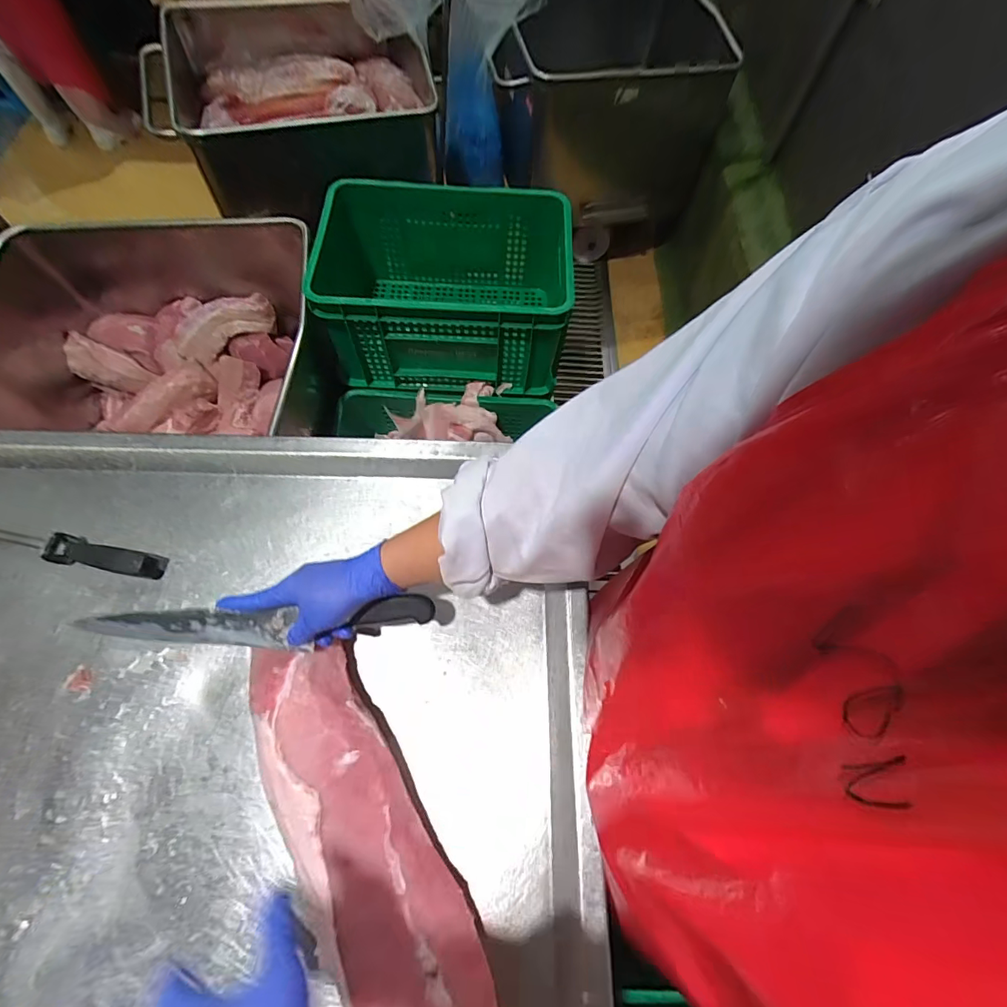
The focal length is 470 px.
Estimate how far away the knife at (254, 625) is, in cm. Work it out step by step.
Edges: (76, 627), (433, 602)
Real size across the view ≈ 37.7 cm
Apparent size = √((433 − 76)² + (627 − 602)²) = 358 px
Depth = focal length × real size / apparent size = 470 × 37.7 / 358 = 49.5 cm
